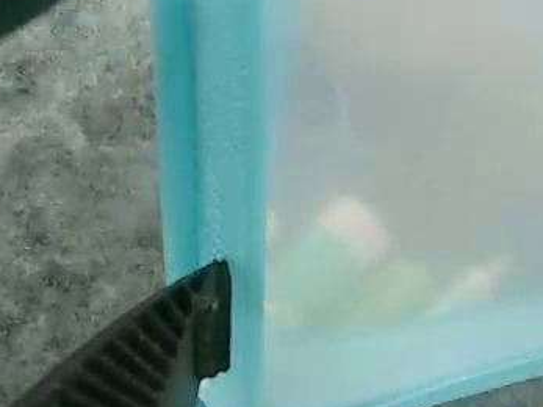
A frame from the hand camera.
dist the surface at (x=119, y=5) to the surface at (x=71, y=14):
0.015 m.
measured depth of the surface at (x=136, y=205):
0.198 m.
dist the surface at (x=110, y=223) to the surface at (x=136, y=205):
0.009 m.
camera-to-surface at (x=140, y=287) distance:
0.193 m.
the surface at (x=119, y=5) depth value:
0.204 m.
